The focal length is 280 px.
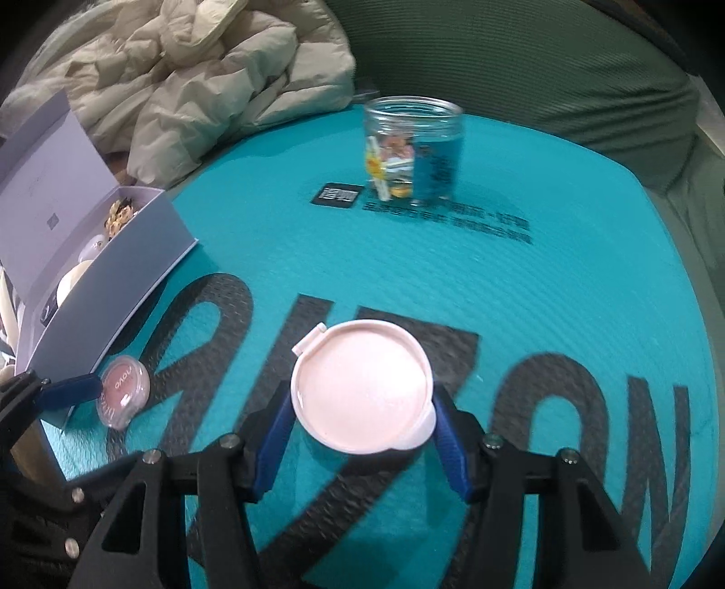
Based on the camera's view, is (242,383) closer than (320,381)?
No

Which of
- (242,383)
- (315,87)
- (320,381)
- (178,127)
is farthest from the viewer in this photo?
(315,87)

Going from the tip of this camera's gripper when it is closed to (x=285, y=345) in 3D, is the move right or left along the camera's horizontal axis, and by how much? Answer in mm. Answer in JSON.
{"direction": "left", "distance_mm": 43}

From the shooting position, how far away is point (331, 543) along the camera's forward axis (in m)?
0.09

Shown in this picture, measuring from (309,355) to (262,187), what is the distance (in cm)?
21.2

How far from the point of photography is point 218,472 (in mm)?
61

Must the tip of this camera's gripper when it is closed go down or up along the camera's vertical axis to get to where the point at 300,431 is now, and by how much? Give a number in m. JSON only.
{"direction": "down", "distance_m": 0.021}

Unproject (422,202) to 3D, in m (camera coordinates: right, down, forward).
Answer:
(0.050, -0.088, 0.207)

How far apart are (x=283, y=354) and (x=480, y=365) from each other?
0.11m

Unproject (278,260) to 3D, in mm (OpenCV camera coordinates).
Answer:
(-58, -37, 189)

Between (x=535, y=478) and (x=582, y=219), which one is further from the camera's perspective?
(x=582, y=219)

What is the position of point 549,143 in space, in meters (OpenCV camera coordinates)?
(0.275, -0.246, 0.279)

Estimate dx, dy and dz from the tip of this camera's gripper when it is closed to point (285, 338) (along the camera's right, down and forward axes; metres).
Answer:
(-0.044, -0.022, 0.025)

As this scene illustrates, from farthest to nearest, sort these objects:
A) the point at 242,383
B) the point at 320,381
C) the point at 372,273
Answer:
the point at 372,273 → the point at 242,383 → the point at 320,381

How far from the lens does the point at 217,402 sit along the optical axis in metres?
0.14

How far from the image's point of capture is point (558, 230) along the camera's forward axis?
0.604 feet

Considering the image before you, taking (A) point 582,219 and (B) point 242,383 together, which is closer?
(B) point 242,383

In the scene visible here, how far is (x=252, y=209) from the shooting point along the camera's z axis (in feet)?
0.76

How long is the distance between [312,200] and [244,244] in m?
0.07

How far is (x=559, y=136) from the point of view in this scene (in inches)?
12.97

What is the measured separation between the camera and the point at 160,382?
0.472 feet

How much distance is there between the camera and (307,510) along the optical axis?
4.03 inches

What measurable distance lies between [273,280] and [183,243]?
96 mm

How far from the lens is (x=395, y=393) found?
0.11m

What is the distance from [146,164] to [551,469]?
19.75 inches

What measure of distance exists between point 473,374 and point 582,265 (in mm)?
136

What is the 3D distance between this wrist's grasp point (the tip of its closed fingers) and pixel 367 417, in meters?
0.03
